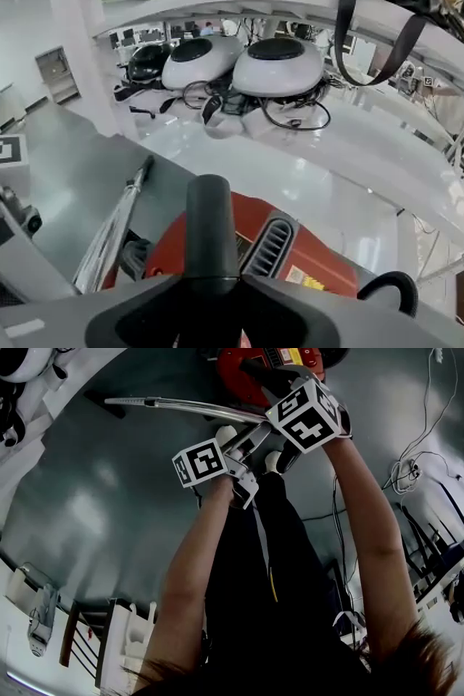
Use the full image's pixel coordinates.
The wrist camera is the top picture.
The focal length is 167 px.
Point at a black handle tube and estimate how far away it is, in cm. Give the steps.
Position in the image: (210, 225)
Endpoints: (211, 276), (213, 175)
Apparent size = √((213 − 211)² + (276 − 175)²) = 101 px
True size ≈ 6.7 cm
Distance = focal length × true size ÷ apparent size = 167 × 6.7 ÷ 101 = 11.1 cm
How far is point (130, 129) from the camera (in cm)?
119.1
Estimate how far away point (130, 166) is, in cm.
90.3
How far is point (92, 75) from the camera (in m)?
0.800
